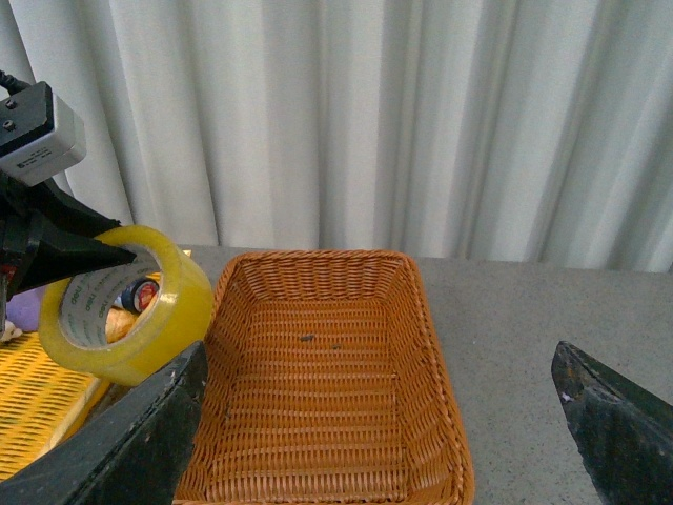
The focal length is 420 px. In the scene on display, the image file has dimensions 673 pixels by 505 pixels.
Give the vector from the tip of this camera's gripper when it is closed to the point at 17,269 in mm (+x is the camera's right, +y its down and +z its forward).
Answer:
(-189, -15, 135)

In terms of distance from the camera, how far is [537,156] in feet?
1.963

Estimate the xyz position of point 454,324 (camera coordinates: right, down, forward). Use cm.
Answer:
(15.3, 8.7, 54.4)

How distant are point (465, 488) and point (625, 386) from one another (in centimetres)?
25.5

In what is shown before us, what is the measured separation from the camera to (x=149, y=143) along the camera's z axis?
609mm

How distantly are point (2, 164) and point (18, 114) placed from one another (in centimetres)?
2.8

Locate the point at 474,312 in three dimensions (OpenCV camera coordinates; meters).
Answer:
(0.187, 0.075, 0.568)

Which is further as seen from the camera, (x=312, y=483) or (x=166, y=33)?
(x=166, y=33)

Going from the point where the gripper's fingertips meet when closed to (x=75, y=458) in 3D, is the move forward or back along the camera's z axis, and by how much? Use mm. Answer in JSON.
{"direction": "back", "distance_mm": 34}

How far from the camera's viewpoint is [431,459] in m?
0.341

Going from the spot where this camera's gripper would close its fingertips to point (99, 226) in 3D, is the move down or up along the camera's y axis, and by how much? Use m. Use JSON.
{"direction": "up", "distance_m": 0.045}

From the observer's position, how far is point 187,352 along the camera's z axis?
96 mm

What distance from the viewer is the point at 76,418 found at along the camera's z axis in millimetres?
350

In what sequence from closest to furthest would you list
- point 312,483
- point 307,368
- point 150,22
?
1. point 312,483
2. point 307,368
3. point 150,22

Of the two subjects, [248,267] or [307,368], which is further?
[248,267]

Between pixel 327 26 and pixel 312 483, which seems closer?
pixel 312 483

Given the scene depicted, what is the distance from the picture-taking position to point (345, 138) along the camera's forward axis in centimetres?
62.3

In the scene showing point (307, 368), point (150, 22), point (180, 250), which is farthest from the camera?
point (150, 22)

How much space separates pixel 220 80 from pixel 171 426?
594mm

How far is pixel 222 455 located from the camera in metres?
0.366

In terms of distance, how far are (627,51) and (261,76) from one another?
483 mm

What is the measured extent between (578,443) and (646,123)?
62.9cm

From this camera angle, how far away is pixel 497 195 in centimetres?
66.3

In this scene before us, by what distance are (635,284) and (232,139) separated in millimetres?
652

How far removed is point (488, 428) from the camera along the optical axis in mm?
406

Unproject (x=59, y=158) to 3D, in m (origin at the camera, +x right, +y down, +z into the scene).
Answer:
(-0.149, -0.053, 0.223)

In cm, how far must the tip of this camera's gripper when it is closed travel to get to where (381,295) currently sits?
47.0
